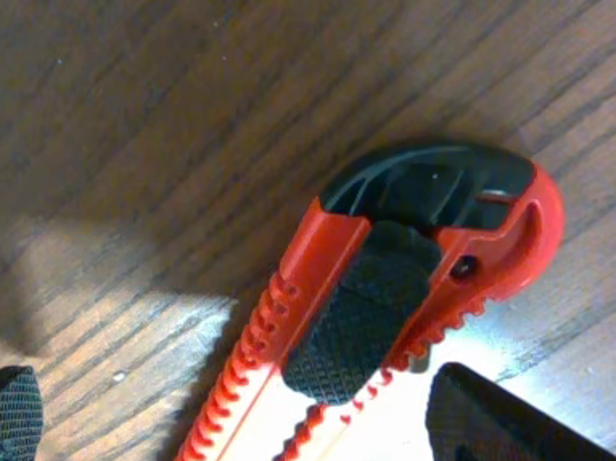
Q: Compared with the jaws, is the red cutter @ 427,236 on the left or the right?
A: Right
